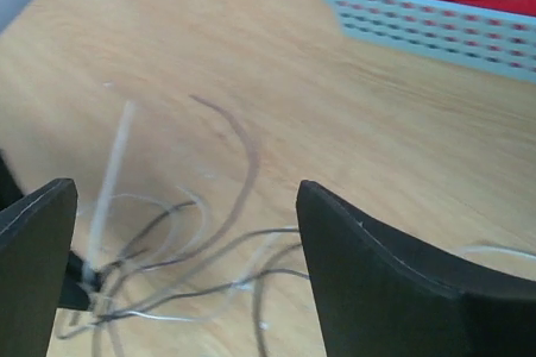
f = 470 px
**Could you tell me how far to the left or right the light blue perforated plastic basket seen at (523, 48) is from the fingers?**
Right 22.4cm.

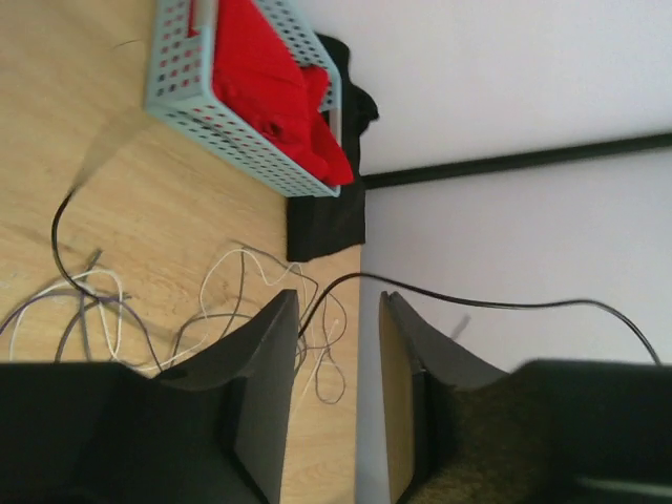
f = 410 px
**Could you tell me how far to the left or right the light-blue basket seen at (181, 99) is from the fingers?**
Left 12.9cm.

